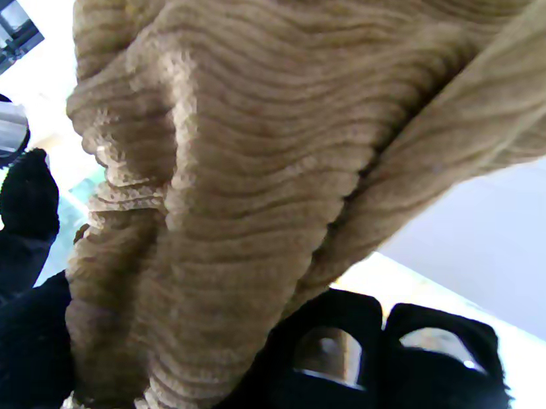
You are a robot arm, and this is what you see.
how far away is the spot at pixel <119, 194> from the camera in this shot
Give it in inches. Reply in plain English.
The range from the camera to the spot at pixel <119, 194> is 3.1 inches.
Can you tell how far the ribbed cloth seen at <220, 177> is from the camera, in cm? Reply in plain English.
In camera coordinates, the ribbed cloth seen at <220, 177> has a depth of 7.5 centimetres.
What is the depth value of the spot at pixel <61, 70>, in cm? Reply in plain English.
The range from the camera to the spot at pixel <61, 70> is 78.6 centimetres.
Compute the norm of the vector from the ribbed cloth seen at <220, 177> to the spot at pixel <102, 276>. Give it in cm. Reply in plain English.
The vector from the ribbed cloth seen at <220, 177> to the spot at pixel <102, 276> has a length of 3.5 centimetres.
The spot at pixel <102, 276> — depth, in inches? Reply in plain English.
Measured from the camera, the spot at pixel <102, 276> is 3.0 inches away.
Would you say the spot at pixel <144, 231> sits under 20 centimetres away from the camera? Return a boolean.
true
